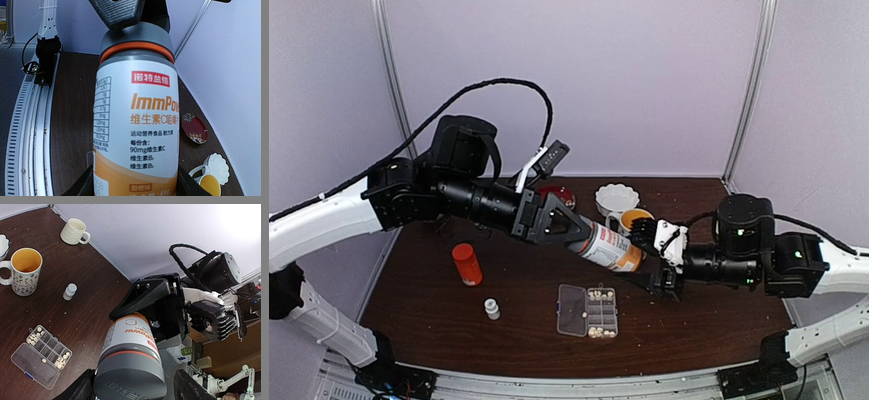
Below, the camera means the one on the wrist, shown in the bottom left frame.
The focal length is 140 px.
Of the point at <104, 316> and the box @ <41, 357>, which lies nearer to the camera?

The box @ <41, 357>

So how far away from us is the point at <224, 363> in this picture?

204.4 centimetres

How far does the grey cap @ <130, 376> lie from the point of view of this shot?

7.4 centimetres

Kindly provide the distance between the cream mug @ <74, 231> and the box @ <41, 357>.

48.3 centimetres

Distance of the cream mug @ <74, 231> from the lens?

47.7 centimetres

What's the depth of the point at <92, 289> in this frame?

51.9 centimetres

